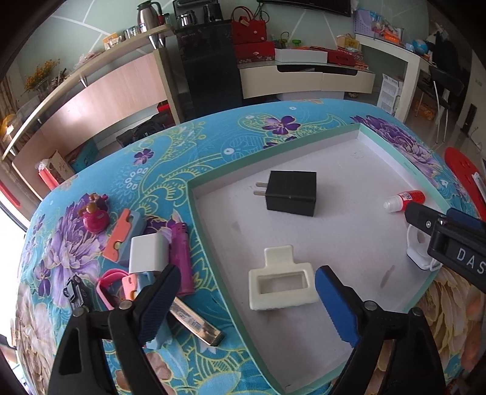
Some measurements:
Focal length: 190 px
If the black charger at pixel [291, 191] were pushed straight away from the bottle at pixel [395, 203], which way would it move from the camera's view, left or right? left
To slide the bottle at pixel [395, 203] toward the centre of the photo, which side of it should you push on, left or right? right
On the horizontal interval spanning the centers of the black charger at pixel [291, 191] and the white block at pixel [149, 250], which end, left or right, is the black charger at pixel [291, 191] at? right
